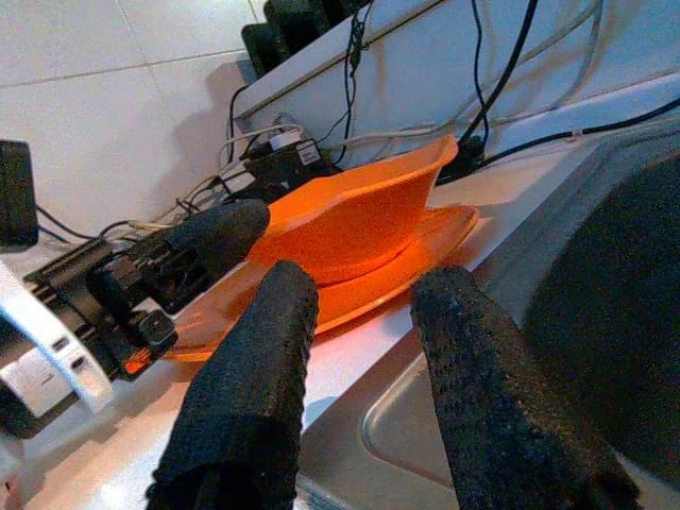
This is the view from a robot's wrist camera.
(1) Looking at this photo, what's the depth of the spot at [424, 232]?
Solution: 31 centimetres
(2) Tell me the distance from the camera to the spot at [82, 374].
Solution: 16 centimetres
(3) Which of the spot at [562, 192] and the spot at [251, 104] is the camera farther from?
Solution: The spot at [251, 104]
(4) Distance, the spot at [251, 104] to the spot at [503, 209]?
Solution: 61 centimetres
(5) farther from camera: the spot at [222, 175] than the spot at [135, 439]? (Y/N)
Solution: Y
(6) Not the pixel distance, the real one: how far is the spot at [424, 232] from the spot at [222, 175]?
Solution: 46 centimetres
(7) What's the distance between the spot at [82, 374] and the spot at [135, 439]?
Solution: 7 centimetres
